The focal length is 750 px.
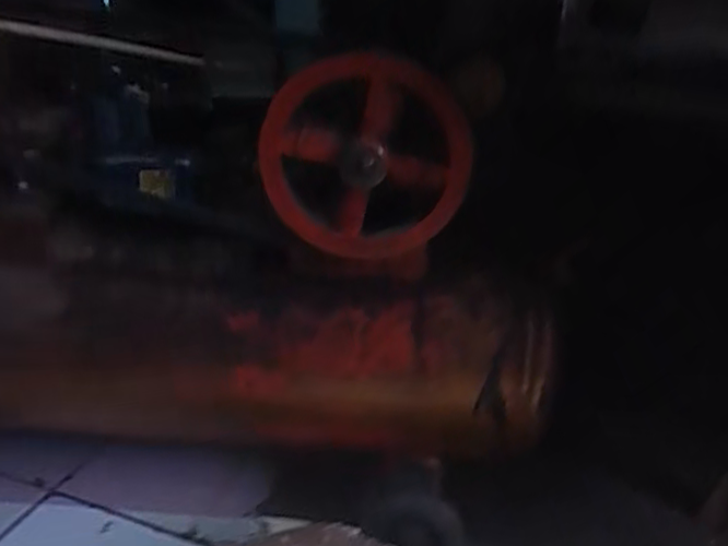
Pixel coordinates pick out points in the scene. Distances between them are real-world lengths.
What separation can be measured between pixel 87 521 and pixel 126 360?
0.201 metres

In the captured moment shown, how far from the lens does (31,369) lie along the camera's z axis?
630 millimetres

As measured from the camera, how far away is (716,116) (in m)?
1.021

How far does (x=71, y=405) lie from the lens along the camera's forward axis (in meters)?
0.659

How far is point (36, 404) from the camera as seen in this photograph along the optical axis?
65.7 cm

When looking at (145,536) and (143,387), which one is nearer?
(143,387)

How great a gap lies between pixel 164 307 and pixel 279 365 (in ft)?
0.338

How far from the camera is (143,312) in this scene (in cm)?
60.1

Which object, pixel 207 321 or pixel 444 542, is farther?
pixel 444 542

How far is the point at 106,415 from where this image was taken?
2.197ft

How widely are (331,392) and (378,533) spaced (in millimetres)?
132

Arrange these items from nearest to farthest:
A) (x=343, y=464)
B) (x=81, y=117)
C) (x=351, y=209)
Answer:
1. (x=351, y=209)
2. (x=81, y=117)
3. (x=343, y=464)

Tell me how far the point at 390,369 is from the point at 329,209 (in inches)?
5.48

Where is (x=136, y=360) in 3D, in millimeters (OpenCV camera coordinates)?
(-189, 73, 621)

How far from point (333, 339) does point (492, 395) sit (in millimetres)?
142

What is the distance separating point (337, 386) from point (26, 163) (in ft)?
0.977

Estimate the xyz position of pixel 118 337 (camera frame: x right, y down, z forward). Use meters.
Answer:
(-0.201, 0.053, 0.611)

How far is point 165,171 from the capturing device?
57.5 centimetres

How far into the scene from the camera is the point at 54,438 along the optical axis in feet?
2.361

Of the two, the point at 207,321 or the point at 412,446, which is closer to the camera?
the point at 207,321

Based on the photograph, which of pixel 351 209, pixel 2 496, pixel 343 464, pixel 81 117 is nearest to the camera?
pixel 351 209

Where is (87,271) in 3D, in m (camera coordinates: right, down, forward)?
(-0.219, -0.001, 0.593)

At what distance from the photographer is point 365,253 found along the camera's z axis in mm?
565
